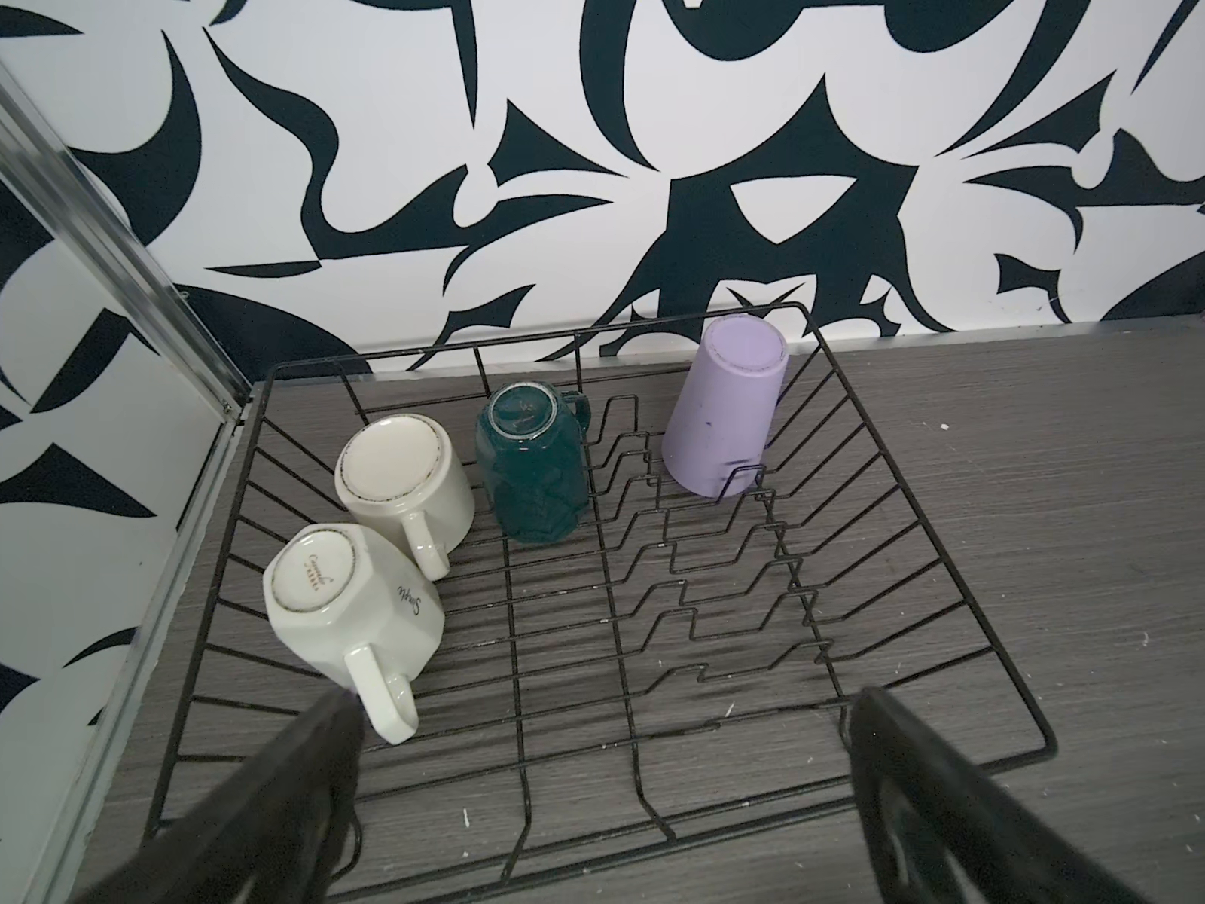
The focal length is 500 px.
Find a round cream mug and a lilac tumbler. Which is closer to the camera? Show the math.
Round cream mug: pixel (402, 484), depth: about 33.9 cm
Lilac tumbler: pixel (722, 408), depth: about 37.6 cm
Comparison: 33.9 < 37.6
Answer: round cream mug
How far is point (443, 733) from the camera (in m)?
0.347
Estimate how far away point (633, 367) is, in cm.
56.2
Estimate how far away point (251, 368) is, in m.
0.556
